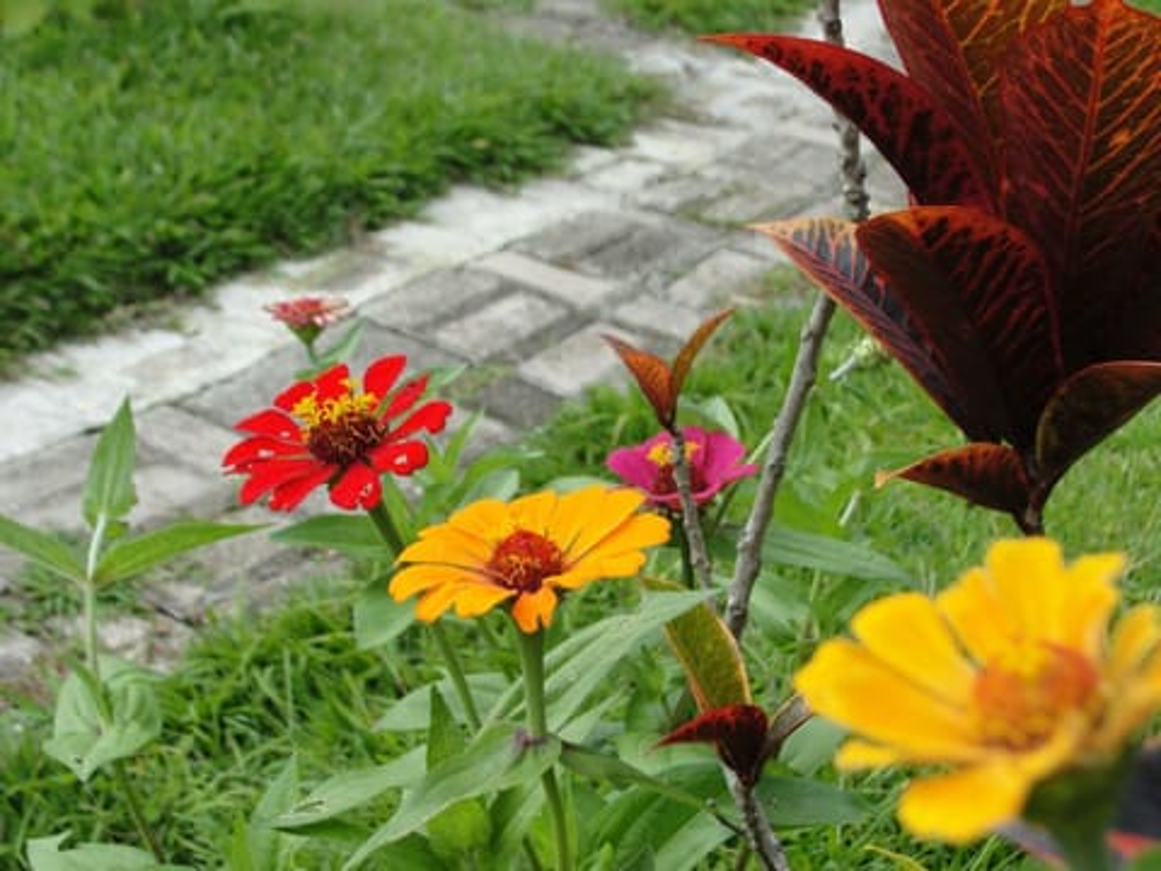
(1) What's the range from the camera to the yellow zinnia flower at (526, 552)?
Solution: Approx. 0.592 metres.
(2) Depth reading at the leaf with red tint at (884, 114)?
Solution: Approx. 0.643 metres.
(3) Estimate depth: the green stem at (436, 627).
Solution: Approx. 0.695 metres.
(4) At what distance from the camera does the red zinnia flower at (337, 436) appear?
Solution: Approx. 0.666 metres.
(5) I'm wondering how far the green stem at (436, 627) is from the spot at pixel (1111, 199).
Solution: Approx. 0.214 metres.
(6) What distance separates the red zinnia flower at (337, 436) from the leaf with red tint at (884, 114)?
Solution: Approx. 0.164 metres.
